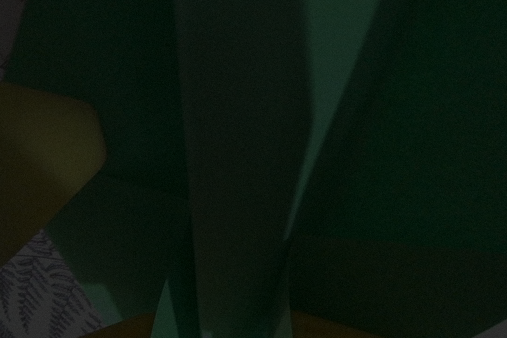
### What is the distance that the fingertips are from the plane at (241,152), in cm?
4.7

